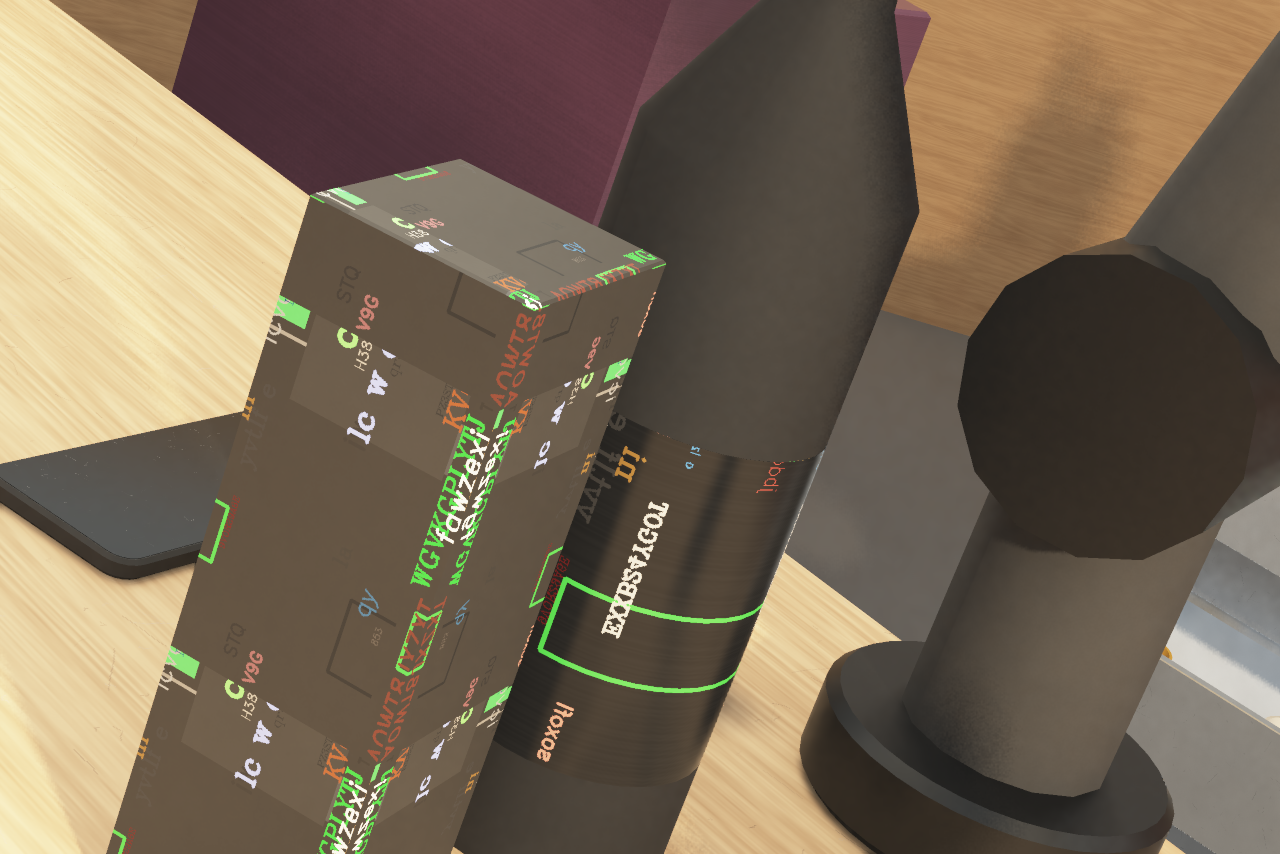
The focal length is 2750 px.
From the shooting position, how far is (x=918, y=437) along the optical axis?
4.138 m

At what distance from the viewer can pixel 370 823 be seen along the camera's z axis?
74.1 cm

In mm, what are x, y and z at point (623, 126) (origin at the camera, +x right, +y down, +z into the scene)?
(-14, -249, 2279)

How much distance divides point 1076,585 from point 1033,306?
0.321ft

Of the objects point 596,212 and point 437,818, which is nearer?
point 437,818

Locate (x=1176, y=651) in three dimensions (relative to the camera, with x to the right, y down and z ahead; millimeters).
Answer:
(549, 230, 2812)

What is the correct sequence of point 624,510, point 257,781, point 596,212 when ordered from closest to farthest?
point 257,781 < point 624,510 < point 596,212

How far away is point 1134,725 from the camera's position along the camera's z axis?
98.34 inches

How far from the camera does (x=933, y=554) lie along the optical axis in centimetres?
373.4

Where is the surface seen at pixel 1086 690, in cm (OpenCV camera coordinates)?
(15.1, 8.9, 93.2)

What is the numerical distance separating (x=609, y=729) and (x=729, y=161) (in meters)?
0.180

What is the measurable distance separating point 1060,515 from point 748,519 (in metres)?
0.135

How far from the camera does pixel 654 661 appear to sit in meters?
0.824

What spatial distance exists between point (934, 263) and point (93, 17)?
4.718 ft

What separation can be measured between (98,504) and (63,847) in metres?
0.205

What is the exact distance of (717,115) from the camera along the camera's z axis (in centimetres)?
77.6

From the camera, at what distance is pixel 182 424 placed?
1051 mm

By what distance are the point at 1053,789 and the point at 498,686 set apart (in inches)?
9.95

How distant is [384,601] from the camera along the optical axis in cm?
71.2

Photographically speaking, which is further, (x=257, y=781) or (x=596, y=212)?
(x=596, y=212)

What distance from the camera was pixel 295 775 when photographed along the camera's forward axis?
736 mm

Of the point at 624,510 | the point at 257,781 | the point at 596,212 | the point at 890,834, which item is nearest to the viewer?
the point at 257,781
